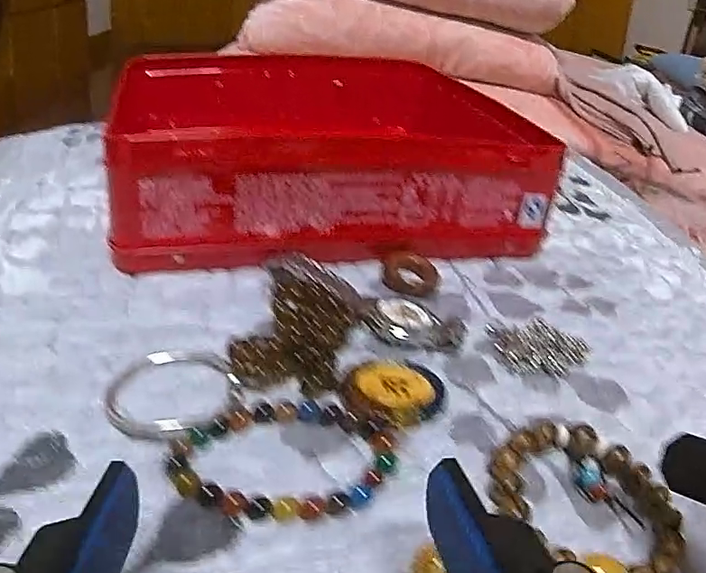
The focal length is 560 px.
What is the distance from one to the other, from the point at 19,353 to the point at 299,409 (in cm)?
11.6

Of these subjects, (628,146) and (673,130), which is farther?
(673,130)

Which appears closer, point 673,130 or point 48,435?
point 48,435

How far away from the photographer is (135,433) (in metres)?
0.17

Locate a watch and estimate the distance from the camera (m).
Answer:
[414,324], 0.235 m

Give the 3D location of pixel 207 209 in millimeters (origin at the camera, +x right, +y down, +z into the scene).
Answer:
(-65, -35, 243)

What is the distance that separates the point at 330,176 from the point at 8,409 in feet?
0.56

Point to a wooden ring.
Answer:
[409,272]

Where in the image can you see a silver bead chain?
(536,346)

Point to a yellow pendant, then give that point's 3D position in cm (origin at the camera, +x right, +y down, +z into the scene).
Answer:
(392, 387), at (1.4, 3.6, 19.8)

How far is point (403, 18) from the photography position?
950 mm

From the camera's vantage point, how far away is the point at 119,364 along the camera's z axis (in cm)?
19.7

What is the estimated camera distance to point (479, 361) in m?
0.23

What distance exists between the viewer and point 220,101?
0.43m

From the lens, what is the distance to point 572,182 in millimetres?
445

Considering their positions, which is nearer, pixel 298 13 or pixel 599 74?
pixel 298 13

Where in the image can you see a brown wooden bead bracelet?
(590, 504)

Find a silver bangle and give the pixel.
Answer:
(165, 394)

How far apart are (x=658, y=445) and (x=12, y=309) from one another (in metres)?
0.28

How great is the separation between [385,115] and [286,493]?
38.7cm

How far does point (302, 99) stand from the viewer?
17.71 inches

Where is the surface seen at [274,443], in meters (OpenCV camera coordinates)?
(-0.026, 0.052, 0.177)

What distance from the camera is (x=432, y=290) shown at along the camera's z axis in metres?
0.27
